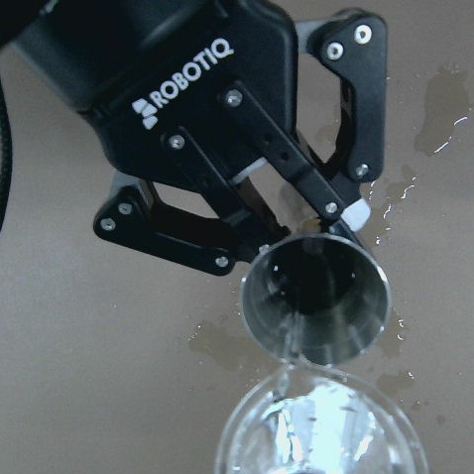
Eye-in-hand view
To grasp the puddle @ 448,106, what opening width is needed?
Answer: Close to 3.0 cm.
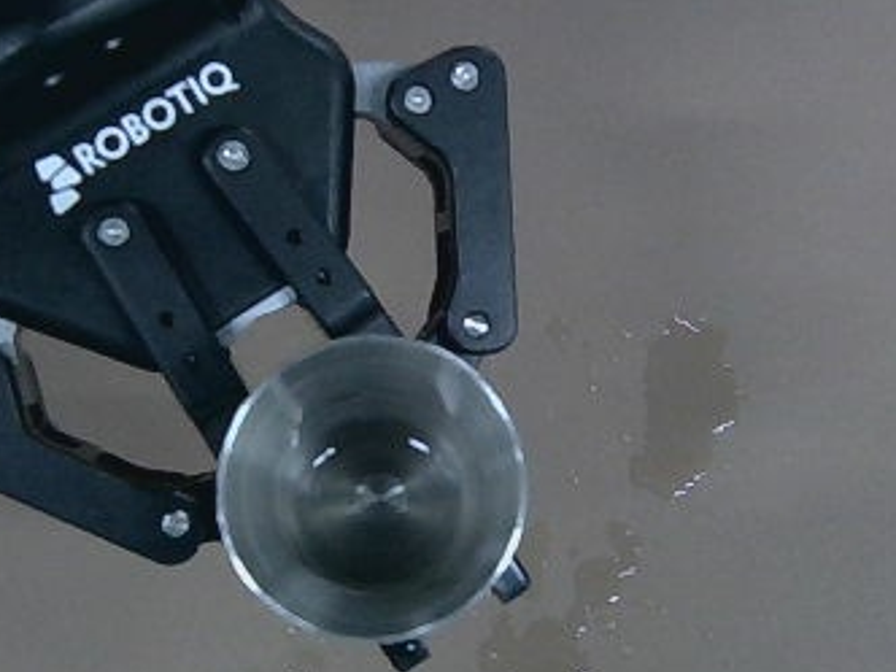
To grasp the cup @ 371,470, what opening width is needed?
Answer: Close to 4.7 cm.
